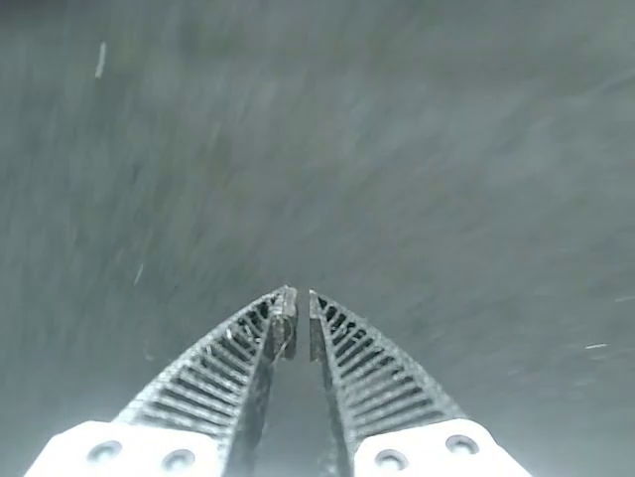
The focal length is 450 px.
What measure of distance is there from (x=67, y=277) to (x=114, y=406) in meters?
0.048

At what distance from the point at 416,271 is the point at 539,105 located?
86mm

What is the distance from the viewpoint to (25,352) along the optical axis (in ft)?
0.496

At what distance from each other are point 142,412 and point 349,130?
0.125 meters

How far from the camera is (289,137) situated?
174mm

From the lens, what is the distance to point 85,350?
0.152 meters

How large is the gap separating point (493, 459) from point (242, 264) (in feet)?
0.352

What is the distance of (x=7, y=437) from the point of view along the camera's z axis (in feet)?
0.473

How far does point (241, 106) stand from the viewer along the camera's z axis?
0.177m

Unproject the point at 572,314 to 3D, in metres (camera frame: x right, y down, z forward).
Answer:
(0.086, 0.026, 0.157)

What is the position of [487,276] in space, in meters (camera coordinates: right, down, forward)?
(0.057, 0.014, 0.161)

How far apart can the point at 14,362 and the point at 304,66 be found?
5.94 inches

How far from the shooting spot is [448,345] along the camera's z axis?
0.154m

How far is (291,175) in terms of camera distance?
0.170 m

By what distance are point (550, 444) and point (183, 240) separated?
0.467ft

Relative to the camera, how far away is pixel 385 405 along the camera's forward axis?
0.088 m

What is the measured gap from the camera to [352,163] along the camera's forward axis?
17.2 cm

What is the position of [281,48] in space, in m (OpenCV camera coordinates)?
(-0.020, -0.079, 0.185)
